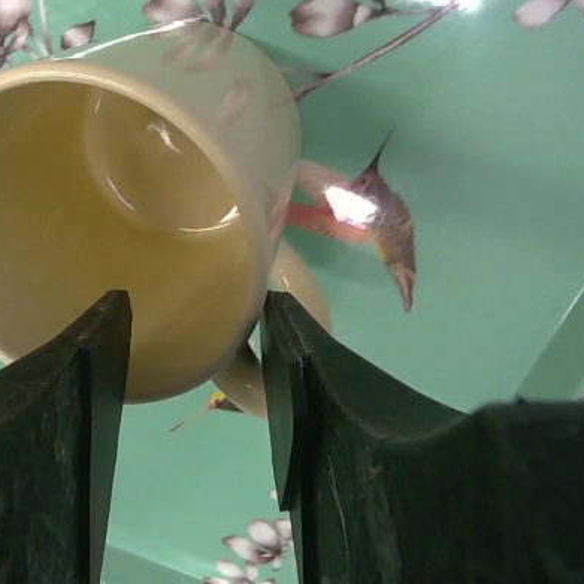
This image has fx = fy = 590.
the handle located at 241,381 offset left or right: right: 12 millimetres
